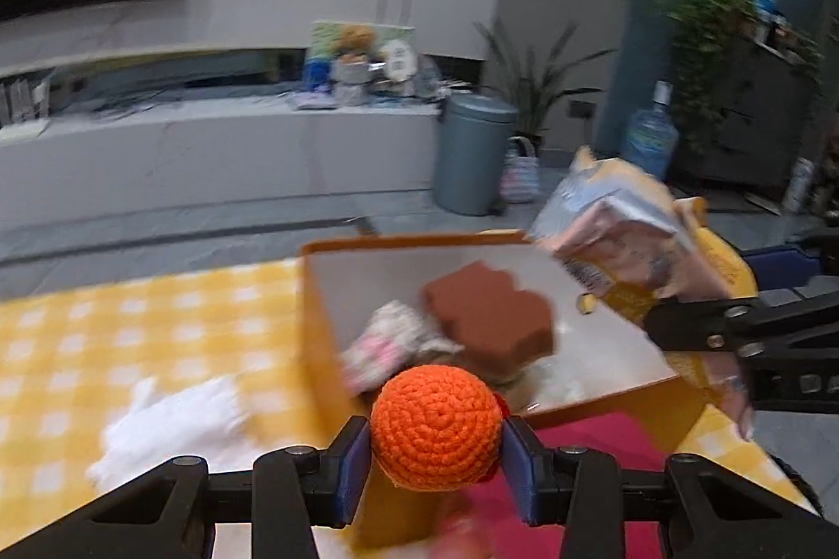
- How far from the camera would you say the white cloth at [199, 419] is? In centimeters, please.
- 32.6 cm
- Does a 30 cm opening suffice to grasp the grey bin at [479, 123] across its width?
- Yes
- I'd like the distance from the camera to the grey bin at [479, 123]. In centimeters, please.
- 159.9 cm
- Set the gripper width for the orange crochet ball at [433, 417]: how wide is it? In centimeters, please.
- 3.5 cm
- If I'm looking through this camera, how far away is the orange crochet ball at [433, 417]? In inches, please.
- 5.3 in
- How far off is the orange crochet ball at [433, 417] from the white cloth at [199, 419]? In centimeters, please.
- 25.8 cm
